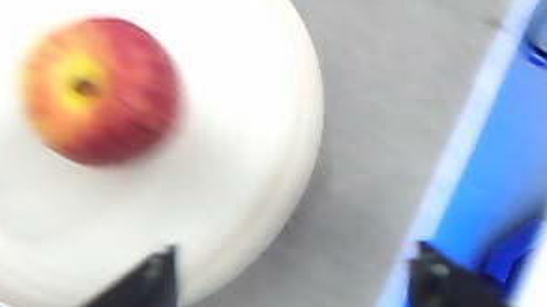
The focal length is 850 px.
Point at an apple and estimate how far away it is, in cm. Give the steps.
Position in the image: (100, 79)
Endpoints: (31, 126), (169, 57)
Apparent size = √((169 − 31)² + (126 − 57)²) = 154 px
Physical size ≈ 6.7 cm
Distance = focal length × physical size / apparent size = 850 × 6.7 / 154 = 37.0 cm
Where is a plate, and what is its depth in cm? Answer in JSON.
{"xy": [38, 231], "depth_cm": 40.6}
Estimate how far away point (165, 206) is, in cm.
40.1
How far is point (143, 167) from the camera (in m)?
0.41
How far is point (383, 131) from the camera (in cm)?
40.8
